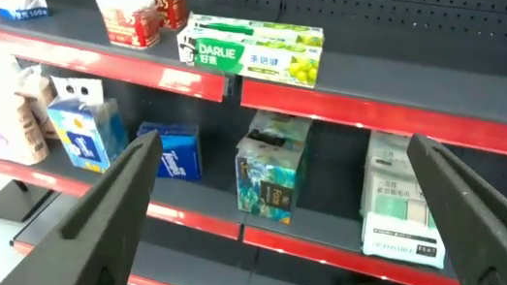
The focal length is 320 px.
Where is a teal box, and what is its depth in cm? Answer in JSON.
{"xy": [87, 124], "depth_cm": 75.7}
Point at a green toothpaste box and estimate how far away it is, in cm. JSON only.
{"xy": [286, 32], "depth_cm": 51.1}
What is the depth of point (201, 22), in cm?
52.2
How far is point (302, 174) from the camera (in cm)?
79.0
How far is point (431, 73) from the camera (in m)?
0.532
